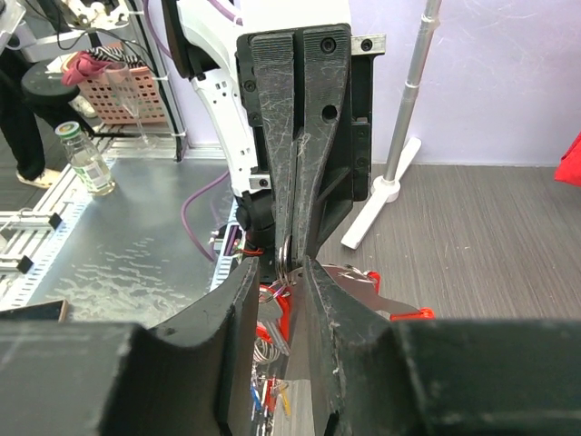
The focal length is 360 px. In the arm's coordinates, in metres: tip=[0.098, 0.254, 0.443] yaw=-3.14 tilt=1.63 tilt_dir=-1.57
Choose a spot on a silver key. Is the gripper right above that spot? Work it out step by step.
Silver key: at (269, 309)
Where the gripper would land: (281, 284)
Gap right in the picture ≈ -0.006 m
Gap up in the picture ≈ -0.003 m
Picture right, in the arm's axes = (cos(yaw), sin(yaw)) = (cos(-3.14), sin(-3.14)) = (-1.000, -0.002)
Picture up, in the arm's axes = (-sin(yaw), cos(yaw)) = (0.002, -1.000)
Move = gap right × picture right + gap up × picture up = -0.006 × (-1.000, -0.002) + (-0.003) × (0.002, -1.000) = (0.006, 0.003) m
New position = tip + move = (0.098, 0.254) + (0.006, 0.003) = (0.104, 0.257) m
Distance to move = √(0.006² + 0.003²) = 0.007 m
Lined up (within 0.02 m)? 0.007 < 0.02, so yes
